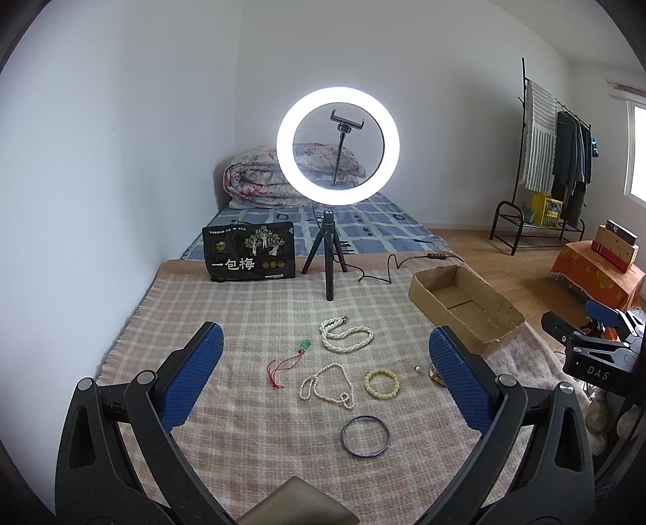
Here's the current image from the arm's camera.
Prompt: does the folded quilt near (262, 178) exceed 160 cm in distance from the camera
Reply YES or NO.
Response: NO.

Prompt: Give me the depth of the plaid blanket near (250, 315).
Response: 50.5 cm.

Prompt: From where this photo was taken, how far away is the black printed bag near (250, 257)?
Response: 60.6 cm.

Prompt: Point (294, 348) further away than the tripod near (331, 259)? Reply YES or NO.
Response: NO.

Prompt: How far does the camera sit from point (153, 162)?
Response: 55.4 cm.

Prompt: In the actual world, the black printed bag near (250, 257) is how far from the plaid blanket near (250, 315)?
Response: 16.3 cm.

